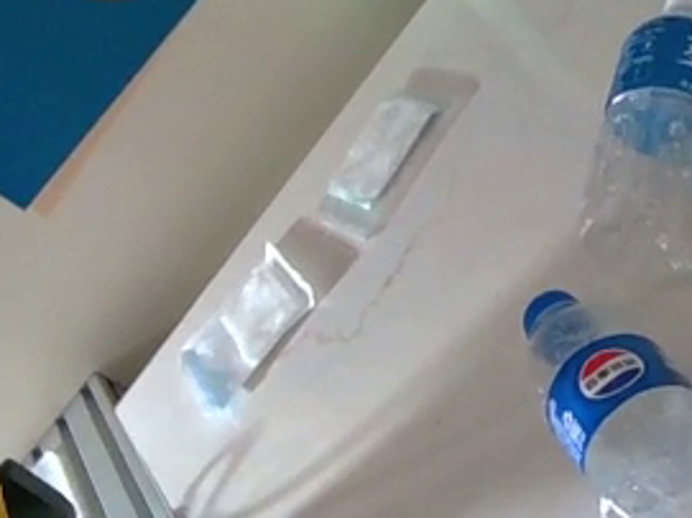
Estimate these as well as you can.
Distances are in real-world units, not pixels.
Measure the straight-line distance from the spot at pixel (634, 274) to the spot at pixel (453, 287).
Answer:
The distance separating the spot at pixel (634, 274) and the spot at pixel (453, 287) is roughly 13.5 cm.
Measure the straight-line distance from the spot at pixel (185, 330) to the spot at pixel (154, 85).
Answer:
The distance separating the spot at pixel (185, 330) and the spot at pixel (154, 85) is roughly 19.0 cm.
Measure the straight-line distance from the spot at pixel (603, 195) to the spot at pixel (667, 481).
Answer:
The distance separating the spot at pixel (603, 195) and the spot at pixel (667, 481) is roughly 14.0 cm.
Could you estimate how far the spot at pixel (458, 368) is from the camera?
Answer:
The depth at the spot at pixel (458, 368) is 53.8 cm.
